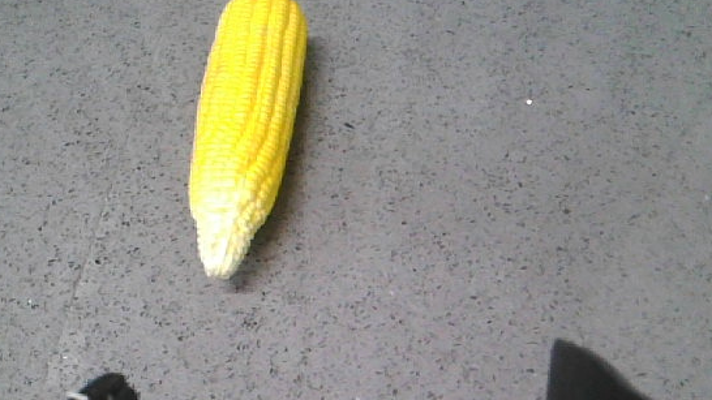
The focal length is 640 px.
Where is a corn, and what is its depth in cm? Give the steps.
Pixel: (248, 103)
Edge pixels: (198, 124), (288, 142)
Span in pixels = √((288 - 198)² + (142 - 124)²) = 92 px
Real span ≈ 4.4 cm
Distance = focal length · real span / span in pixels = 640 · 4.4 / 92 = 30.6 cm
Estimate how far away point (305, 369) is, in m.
0.278
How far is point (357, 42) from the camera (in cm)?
40.5
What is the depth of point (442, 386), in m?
0.273
